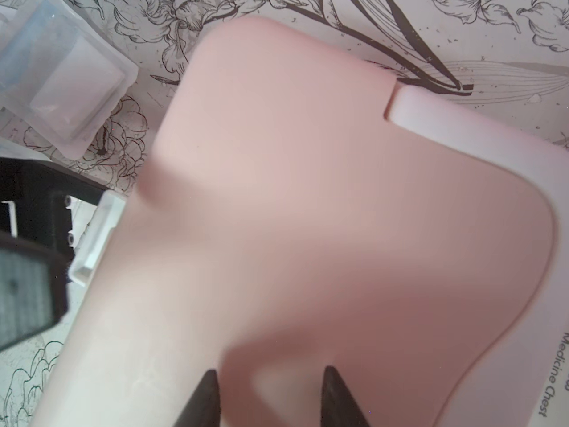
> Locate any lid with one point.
<310, 187>
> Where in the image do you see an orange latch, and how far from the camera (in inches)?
This photo doesn't show any orange latch.
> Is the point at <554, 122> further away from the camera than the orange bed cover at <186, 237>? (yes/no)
I'd need a view that shows the orange bed cover, and this one doesn't.
